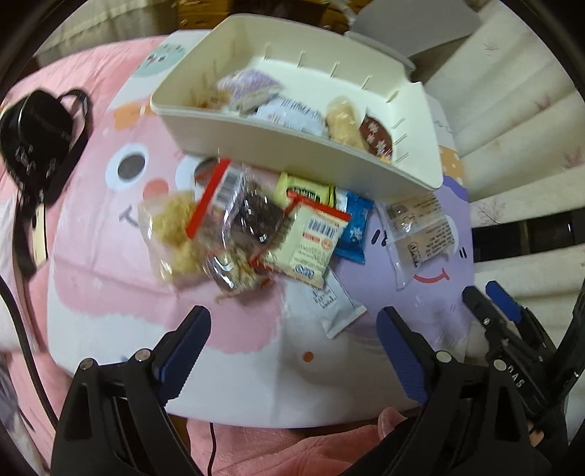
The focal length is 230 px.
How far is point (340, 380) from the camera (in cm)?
22.6
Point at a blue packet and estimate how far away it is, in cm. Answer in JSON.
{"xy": [350, 245], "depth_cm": 23.4}
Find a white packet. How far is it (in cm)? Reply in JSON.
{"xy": [329, 303], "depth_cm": 21.8}
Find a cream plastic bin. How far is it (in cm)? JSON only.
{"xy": [317, 65], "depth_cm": 28.0}
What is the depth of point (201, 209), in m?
0.188
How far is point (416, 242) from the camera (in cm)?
22.7
